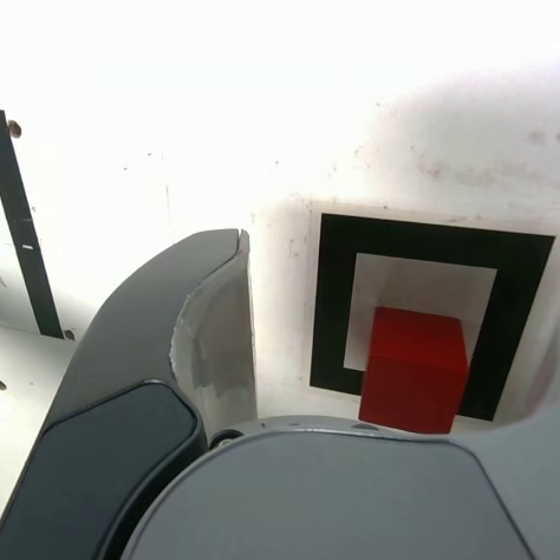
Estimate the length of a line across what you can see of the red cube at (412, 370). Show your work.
Real span ≈ 4.0 cm
Edge pixels: (367, 363), (465, 380)
Span in pixels = √((465 - 367)² + (380 - 363)²) = 99 px
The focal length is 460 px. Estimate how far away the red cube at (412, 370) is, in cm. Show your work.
Distance from the camera = focal length · real span / span in pixels = 460 · 4.0 / 99 = 18.6 cm
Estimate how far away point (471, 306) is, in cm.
21.5
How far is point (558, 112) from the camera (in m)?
0.170
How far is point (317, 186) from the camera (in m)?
0.211
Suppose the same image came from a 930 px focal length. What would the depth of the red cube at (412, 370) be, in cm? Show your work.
Distance from the camera = focal length · real span / span in pixels = 930 · 4.0 / 99 = 37.6 cm
